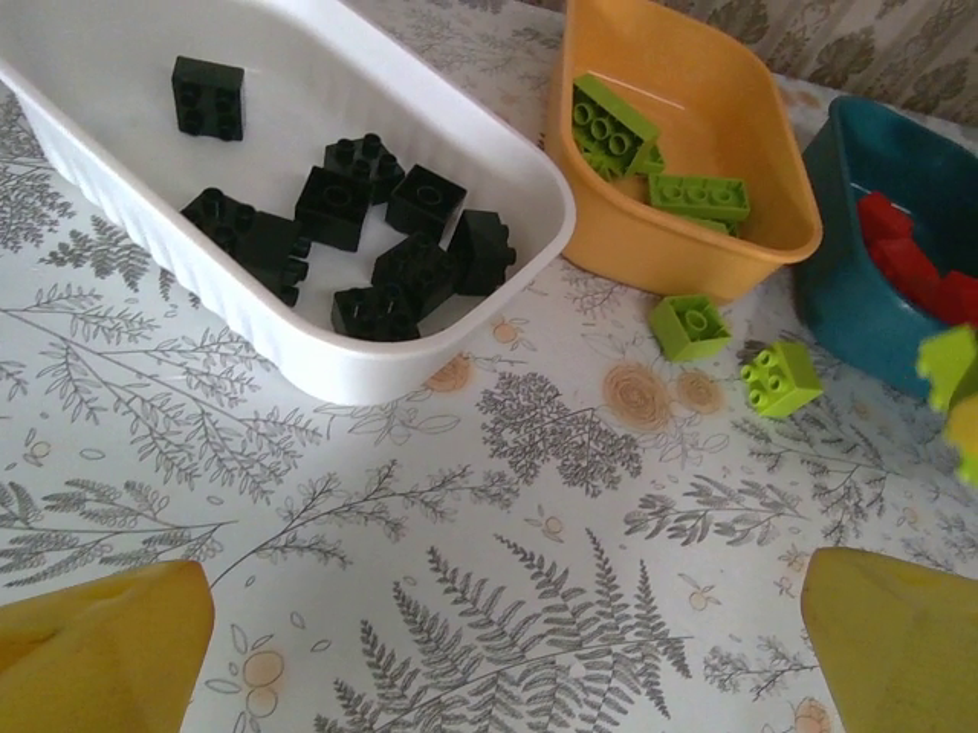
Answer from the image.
**Question:** Grasp planning: width of the lime green brick at (783, 381)? In centimetres, please. Number only.
**Answer:** 3.6

**Question:** Need to know the nearer one: the lime green brick at (783, 381) or the orange tray at (694, 80).
**Answer:** lime green brick

**Question:** The lime square brick at (700, 197) and the lime green brick at (783, 381): distance? In centimetres, please. Number only.
**Answer:** 14.7

